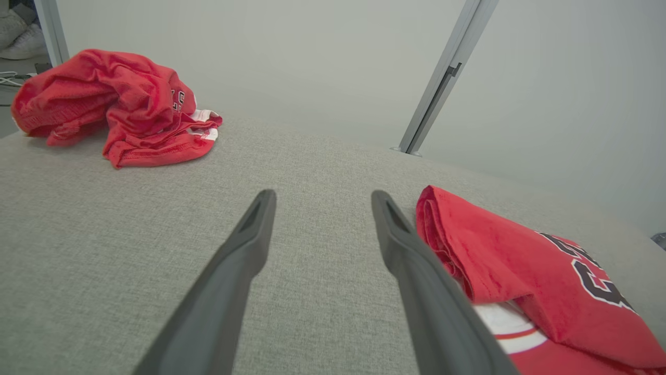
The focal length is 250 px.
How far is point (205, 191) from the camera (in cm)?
25.5
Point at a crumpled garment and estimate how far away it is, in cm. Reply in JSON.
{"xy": [120, 104], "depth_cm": 25.7}
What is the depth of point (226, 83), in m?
0.694
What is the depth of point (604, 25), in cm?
54.1
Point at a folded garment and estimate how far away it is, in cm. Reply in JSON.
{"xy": [521, 266], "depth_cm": 23.3}
